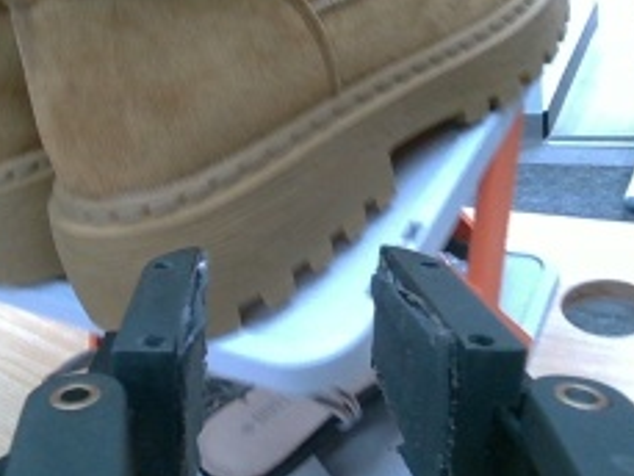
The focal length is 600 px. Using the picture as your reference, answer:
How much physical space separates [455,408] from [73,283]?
0.438 feet

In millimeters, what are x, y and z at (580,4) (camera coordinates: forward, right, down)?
(1921, 769, -692)

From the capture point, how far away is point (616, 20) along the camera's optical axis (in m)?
2.116

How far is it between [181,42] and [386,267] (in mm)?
79

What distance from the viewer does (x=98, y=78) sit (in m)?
0.143

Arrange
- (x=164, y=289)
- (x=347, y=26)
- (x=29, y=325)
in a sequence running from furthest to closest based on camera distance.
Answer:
(x=29, y=325) → (x=347, y=26) → (x=164, y=289)

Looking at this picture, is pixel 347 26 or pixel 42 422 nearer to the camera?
pixel 42 422

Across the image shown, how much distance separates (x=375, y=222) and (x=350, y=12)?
0.064 meters

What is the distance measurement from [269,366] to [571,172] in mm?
1543

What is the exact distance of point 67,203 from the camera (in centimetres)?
16.3

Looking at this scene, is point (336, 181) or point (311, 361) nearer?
point (311, 361)

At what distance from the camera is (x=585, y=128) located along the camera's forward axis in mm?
1692

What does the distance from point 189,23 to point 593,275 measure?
337mm

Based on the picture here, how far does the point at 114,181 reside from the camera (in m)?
0.153

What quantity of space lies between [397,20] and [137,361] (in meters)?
0.153

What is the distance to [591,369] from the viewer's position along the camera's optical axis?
0.346 metres

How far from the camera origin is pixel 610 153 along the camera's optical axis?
158.1 cm

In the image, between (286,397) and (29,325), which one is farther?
(29,325)

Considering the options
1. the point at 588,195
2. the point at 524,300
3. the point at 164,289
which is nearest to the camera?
the point at 164,289

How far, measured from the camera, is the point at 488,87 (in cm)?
22.7

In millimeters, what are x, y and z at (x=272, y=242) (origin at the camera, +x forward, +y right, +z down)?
(168, -13, 1)

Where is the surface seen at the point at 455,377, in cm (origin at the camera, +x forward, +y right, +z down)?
(7.7, 1.7, 1.7)

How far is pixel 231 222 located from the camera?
0.522 ft
